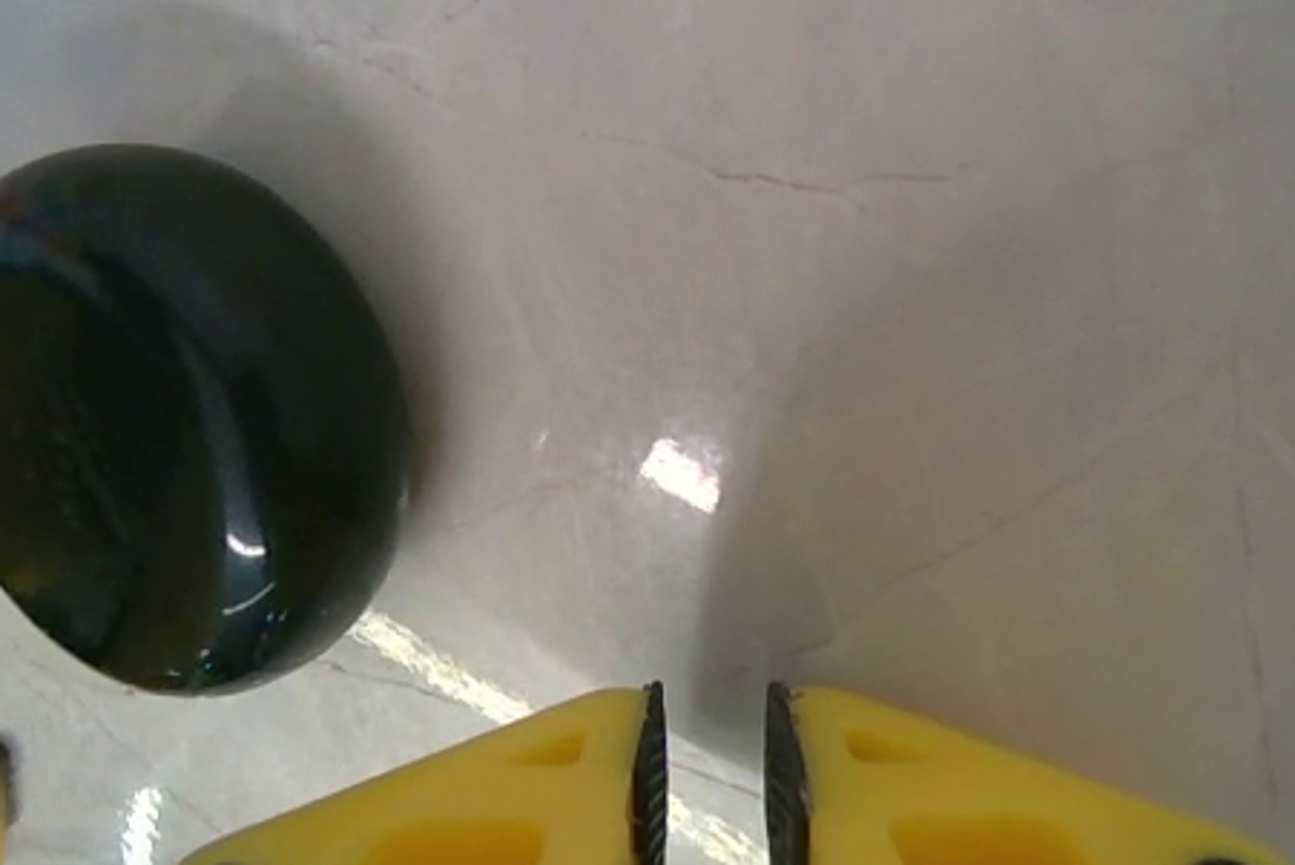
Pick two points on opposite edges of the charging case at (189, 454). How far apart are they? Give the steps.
Actual span ≈ 4.7 cm
Edge pixels: (18, 168), (310, 656)
Apparent span = √((310 − 18)² + (656 − 168)²) = 569 px
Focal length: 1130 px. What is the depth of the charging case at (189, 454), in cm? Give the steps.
Depth = focal length × actual span ÷ apparent span = 1130 × 4.7 ÷ 569 = 9.3 cm
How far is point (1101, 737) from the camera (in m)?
0.081
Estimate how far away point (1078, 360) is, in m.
0.074
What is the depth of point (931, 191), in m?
0.075
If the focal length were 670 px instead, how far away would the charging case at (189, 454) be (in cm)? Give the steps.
Depth = focal length × actual span ÷ apparent span = 670 × 4.7 ÷ 569 = 5.5 cm
